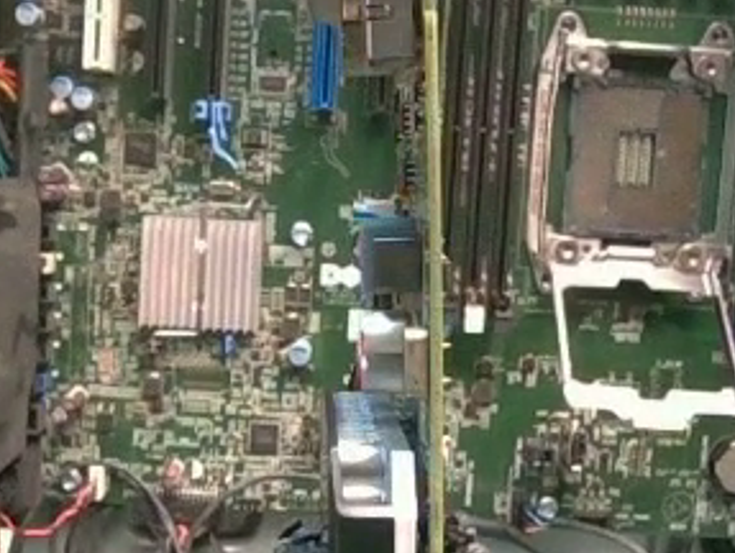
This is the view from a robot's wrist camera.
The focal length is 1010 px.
**Question:** distance from the green motherboard at (x=206, y=85) to point (x=201, y=62), in inches? Leave out the unit.
**Answer:** 0.3

**Question:** distance from point (x=326, y=270) to point (x=113, y=72), in inches? Leave out the unit.
**Answer:** 4.2

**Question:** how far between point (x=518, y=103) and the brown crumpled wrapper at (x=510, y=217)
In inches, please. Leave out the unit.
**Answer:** Brown crumpled wrapper not visible.

